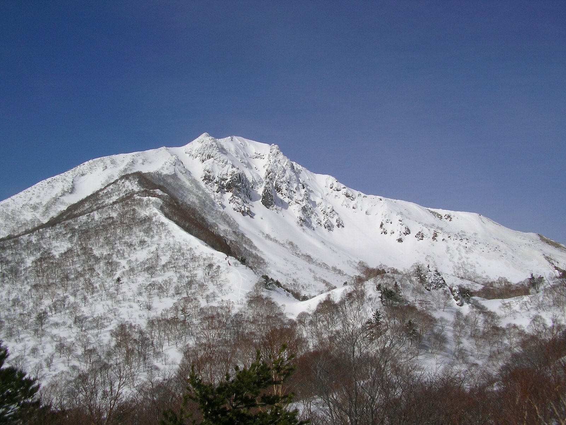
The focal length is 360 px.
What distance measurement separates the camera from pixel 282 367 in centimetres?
1171

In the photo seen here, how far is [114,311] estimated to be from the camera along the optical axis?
241 ft

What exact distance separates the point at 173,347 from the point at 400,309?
3876 cm

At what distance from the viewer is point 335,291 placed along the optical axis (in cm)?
7235

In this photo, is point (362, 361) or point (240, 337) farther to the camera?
point (240, 337)

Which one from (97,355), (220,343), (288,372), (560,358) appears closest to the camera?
(288,372)

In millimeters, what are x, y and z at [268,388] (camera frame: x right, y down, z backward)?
(-891, 11257, -22997)

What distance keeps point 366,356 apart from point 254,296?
55.9m

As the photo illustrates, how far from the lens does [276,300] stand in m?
75.3

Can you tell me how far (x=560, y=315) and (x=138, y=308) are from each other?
77744 mm

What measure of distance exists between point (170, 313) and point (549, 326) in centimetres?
6774

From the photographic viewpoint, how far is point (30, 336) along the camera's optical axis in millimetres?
65901

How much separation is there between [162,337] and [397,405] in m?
57.3

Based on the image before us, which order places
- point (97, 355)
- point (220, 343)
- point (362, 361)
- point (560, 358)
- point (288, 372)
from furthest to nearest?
point (97, 355) → point (220, 343) → point (560, 358) → point (362, 361) → point (288, 372)

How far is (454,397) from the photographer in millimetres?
22433

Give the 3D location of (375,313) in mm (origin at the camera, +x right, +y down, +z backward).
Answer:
(13514, 14764, -52662)

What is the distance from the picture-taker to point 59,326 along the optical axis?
227ft

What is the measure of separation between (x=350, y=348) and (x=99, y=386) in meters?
38.6

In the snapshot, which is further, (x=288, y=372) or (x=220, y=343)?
(x=220, y=343)

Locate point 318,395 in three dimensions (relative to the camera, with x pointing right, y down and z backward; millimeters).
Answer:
(2041, 10388, -20482)

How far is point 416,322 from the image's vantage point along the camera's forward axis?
55.3 m

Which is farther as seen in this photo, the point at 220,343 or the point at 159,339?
the point at 159,339

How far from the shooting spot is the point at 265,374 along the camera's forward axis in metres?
11.0
